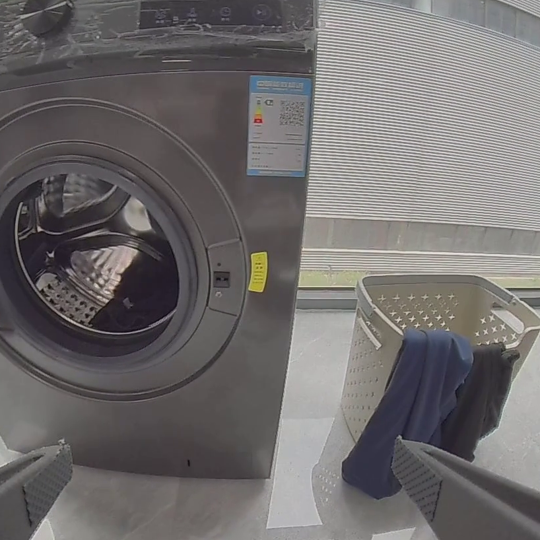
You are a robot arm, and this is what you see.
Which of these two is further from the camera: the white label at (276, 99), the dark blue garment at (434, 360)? dark blue garment
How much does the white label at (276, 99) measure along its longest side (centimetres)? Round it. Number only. 11
